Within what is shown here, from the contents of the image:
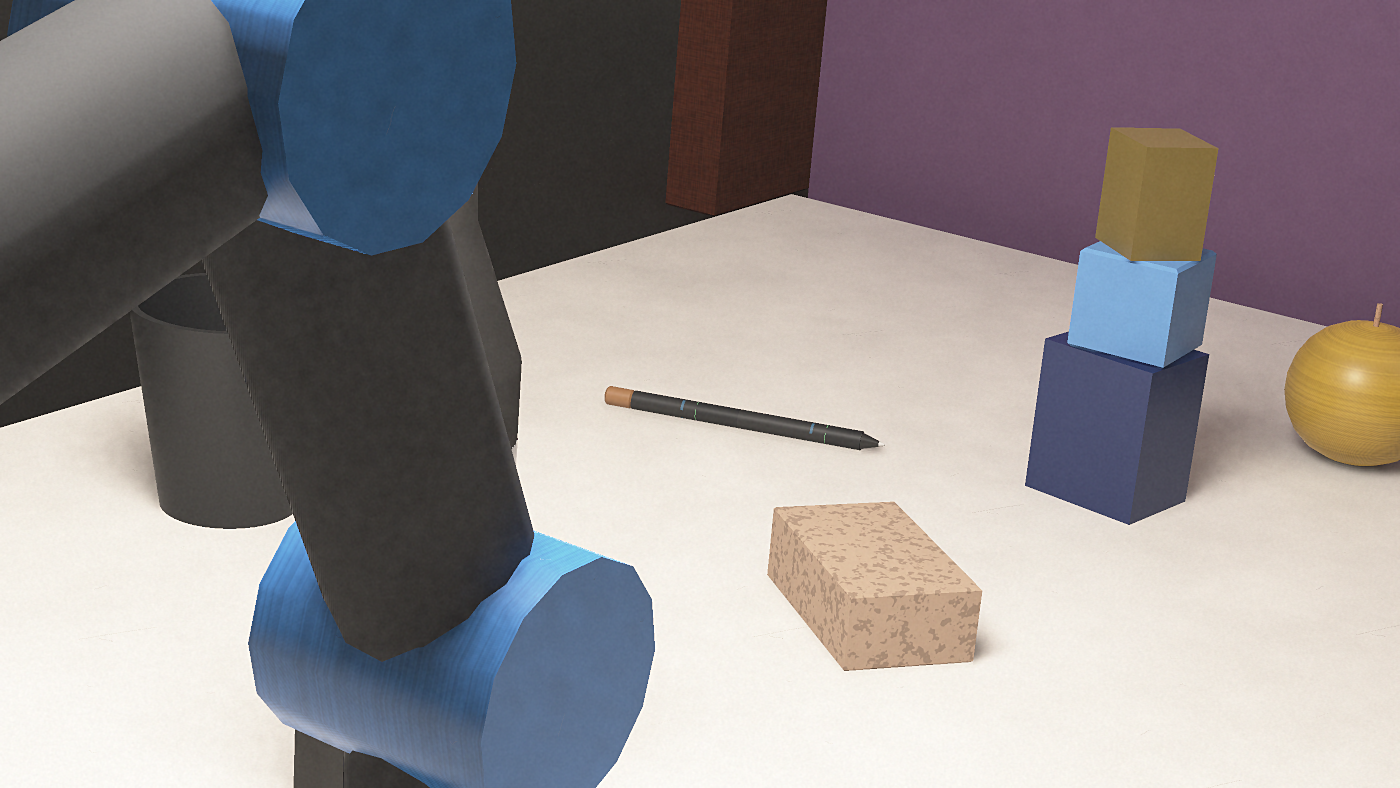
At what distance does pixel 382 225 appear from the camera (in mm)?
392

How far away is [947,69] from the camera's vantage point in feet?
4.462

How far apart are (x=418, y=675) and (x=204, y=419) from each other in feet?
1.261

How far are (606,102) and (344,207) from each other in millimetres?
4442

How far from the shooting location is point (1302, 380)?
100.0 centimetres

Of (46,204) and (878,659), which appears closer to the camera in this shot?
(46,204)

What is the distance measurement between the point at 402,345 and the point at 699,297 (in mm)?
757

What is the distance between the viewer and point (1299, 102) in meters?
1.240

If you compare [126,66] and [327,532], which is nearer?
[126,66]

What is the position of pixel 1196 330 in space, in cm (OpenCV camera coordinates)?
(20.3, -2.6, 93.0)

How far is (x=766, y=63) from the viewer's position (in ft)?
13.069

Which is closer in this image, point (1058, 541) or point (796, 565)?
point (796, 565)

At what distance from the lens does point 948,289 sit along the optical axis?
48.33 inches

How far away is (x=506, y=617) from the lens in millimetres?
461

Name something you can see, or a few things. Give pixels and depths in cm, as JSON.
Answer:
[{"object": "box", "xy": [873, 586], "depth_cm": 77.6}]

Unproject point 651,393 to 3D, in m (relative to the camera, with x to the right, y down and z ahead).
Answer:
(-0.021, 0.000, 1.005)

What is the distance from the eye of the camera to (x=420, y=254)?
1.373 ft

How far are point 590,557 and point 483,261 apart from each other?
159mm
